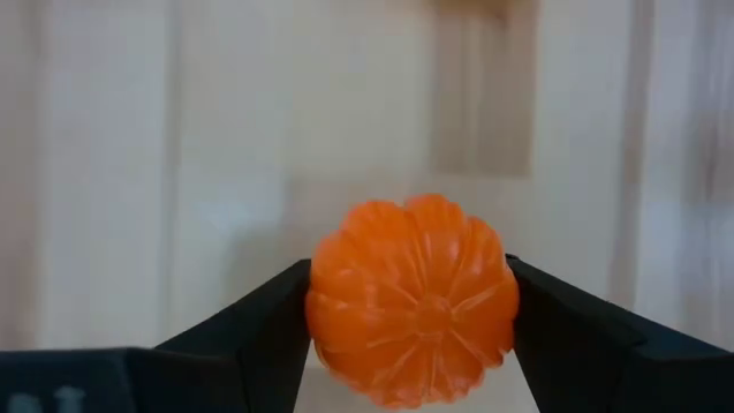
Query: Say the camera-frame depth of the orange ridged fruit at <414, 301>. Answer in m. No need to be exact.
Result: Approximately 0.08 metres.
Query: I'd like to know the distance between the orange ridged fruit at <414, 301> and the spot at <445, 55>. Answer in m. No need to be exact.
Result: Approximately 0.09 metres.
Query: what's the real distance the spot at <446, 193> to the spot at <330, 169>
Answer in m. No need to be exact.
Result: Approximately 0.04 metres.
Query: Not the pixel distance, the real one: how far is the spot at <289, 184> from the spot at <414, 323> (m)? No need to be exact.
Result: Approximately 0.07 metres.
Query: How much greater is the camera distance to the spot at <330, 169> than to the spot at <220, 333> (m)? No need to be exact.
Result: Approximately 0.07 metres.
